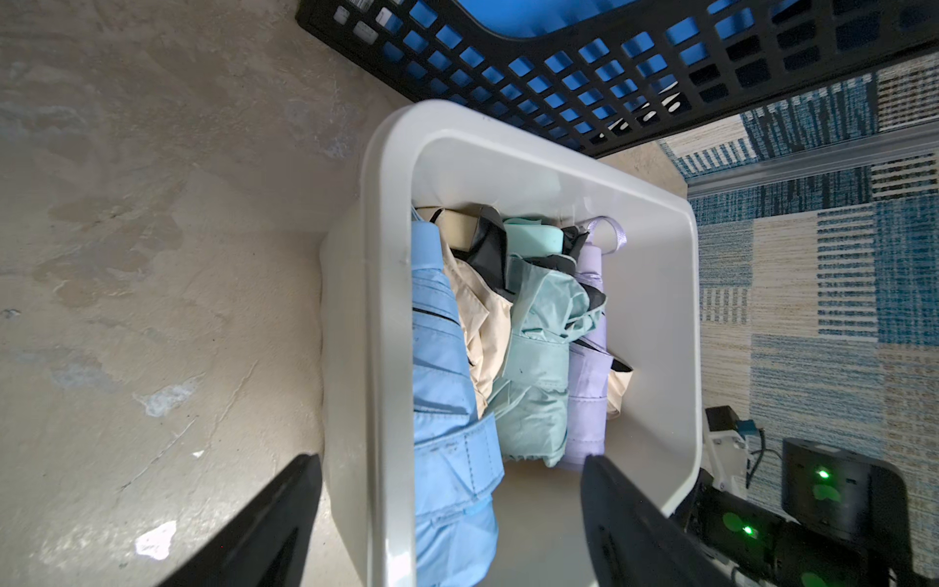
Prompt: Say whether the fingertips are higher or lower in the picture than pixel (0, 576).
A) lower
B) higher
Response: B) higher

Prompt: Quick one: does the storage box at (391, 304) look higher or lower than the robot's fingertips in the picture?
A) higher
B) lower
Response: A) higher

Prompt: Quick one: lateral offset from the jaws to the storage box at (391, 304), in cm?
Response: Left 1.9 cm

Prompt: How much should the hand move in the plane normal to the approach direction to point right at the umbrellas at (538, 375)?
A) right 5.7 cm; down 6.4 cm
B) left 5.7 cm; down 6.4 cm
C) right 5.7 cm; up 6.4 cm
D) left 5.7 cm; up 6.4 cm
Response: A) right 5.7 cm; down 6.4 cm

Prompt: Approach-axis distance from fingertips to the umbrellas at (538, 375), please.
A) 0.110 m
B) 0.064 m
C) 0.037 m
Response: A) 0.110 m

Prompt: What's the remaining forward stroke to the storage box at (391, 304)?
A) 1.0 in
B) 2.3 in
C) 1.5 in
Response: A) 1.0 in

